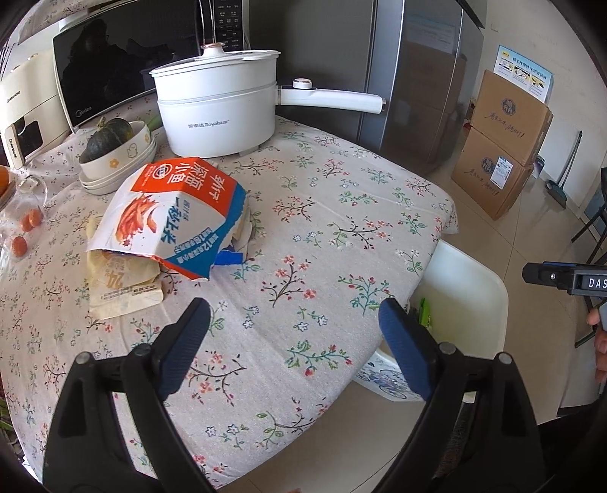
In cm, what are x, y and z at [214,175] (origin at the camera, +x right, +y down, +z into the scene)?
(-8.7, -6.9, 23.8)

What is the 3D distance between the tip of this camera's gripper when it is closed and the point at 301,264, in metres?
0.109

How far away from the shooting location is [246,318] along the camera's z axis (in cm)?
19.9

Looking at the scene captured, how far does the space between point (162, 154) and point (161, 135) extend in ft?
0.275

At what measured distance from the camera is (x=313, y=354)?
17.8cm

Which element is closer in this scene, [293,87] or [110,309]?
[110,309]

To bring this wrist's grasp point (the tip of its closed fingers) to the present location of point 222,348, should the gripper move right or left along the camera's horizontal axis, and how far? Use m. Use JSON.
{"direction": "left", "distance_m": 0.061}

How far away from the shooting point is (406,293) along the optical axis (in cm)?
21.6

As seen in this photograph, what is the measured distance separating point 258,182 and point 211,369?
255 mm

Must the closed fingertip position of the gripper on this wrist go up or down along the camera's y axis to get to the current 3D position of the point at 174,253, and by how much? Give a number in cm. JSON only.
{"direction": "up", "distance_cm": 2.3}

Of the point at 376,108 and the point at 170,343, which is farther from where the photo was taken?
the point at 376,108

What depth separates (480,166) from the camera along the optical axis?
76.3 cm

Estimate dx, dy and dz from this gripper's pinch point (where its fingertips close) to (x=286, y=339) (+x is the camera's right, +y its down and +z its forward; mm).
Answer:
(-5, 51, 56)

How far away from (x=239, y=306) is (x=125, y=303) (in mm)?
127

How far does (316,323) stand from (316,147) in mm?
329

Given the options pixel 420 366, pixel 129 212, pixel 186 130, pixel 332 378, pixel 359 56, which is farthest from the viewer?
pixel 359 56

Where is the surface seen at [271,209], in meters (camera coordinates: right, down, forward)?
(-0.028, -0.038, 0.296)

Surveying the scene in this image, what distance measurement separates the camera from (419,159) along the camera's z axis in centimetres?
71.0

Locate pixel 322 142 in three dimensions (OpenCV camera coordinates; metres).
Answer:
(0.057, -0.189, 0.430)

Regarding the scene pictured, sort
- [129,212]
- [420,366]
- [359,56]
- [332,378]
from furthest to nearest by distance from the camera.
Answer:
[359,56], [129,212], [332,378], [420,366]

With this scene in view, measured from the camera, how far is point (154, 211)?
186 mm

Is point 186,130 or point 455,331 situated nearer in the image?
point 186,130

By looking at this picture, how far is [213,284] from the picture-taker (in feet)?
0.724

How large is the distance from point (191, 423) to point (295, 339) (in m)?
0.119

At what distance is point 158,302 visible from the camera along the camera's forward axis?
20.3 cm

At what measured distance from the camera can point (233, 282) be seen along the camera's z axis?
224 millimetres

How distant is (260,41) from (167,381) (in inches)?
36.24
